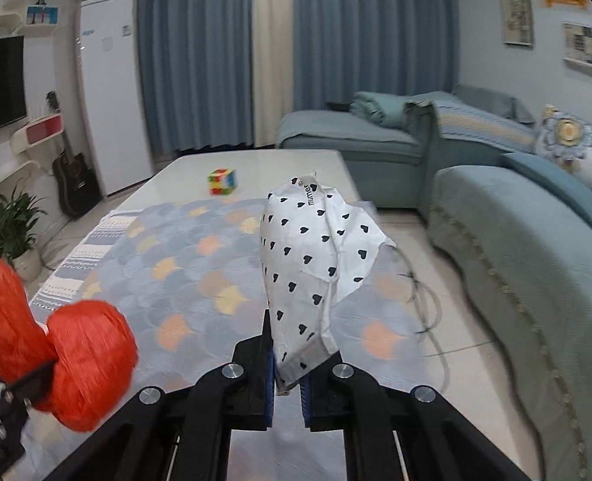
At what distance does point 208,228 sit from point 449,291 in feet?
2.90

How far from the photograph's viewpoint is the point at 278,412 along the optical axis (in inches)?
8.85

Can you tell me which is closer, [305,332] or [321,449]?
[305,332]

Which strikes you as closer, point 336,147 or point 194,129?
point 336,147

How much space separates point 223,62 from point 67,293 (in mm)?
2070

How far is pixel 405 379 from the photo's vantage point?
24.9 centimetres

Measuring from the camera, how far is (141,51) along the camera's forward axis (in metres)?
1.54

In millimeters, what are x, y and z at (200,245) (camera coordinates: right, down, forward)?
(-176, 7, 468)

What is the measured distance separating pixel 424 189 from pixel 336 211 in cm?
130.2

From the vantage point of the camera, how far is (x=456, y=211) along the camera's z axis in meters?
0.93

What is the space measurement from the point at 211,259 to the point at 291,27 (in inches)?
83.12

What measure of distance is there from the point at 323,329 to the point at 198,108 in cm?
231.1

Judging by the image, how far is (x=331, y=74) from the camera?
184.3 centimetres

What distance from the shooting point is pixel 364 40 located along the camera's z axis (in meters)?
1.67

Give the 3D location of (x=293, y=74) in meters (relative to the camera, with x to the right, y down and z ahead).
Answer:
(-0.012, -1.342, 1.852)

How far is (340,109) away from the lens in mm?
1768

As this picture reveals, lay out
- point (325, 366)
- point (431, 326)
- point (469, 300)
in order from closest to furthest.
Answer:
point (325, 366) → point (431, 326) → point (469, 300)

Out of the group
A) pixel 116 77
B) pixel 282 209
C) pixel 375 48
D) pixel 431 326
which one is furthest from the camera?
pixel 375 48

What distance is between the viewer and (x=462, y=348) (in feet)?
2.23

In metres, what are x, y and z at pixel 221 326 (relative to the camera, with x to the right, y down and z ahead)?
(-0.095, 0.109, 0.321)

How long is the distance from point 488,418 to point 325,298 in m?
0.80

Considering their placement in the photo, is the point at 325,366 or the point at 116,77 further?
the point at 116,77

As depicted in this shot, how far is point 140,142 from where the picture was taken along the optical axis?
1717 millimetres
